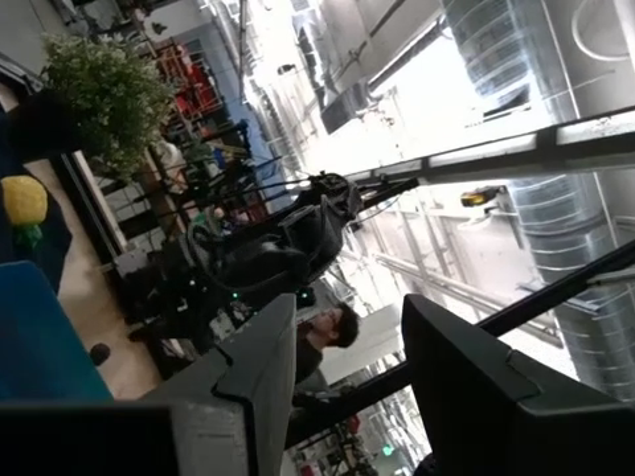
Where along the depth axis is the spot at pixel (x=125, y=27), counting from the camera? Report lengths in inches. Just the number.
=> 173.9
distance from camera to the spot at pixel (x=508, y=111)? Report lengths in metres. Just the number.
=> 2.601
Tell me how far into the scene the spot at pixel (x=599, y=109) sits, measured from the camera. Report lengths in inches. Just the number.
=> 92.8
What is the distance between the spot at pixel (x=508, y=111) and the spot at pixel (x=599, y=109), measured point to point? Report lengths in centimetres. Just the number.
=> 47.2
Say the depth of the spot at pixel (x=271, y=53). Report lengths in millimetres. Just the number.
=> 4887
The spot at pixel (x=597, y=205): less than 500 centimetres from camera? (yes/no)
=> Yes
